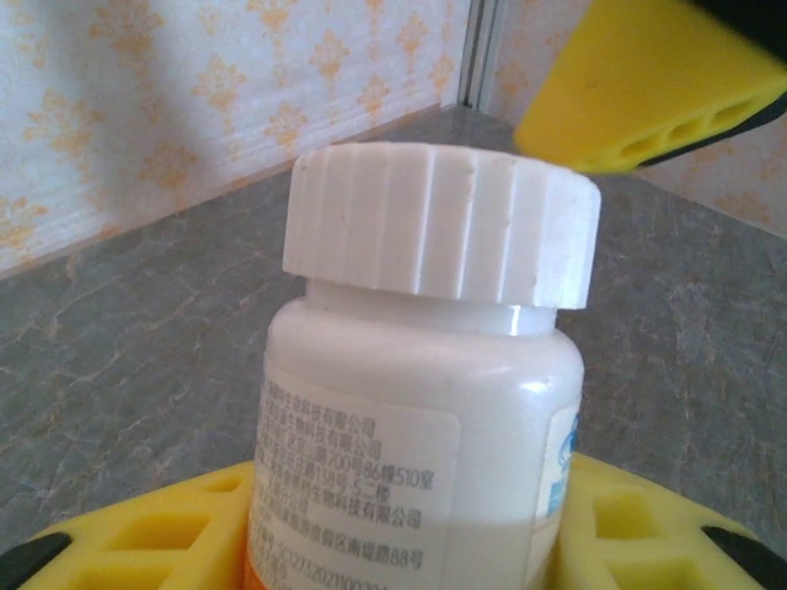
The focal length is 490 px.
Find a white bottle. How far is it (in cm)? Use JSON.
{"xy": [422, 390], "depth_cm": 5.6}
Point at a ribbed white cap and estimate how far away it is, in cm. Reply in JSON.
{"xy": [446, 221], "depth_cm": 5.6}
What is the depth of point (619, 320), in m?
0.399
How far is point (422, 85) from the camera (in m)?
0.692
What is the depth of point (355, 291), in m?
0.061
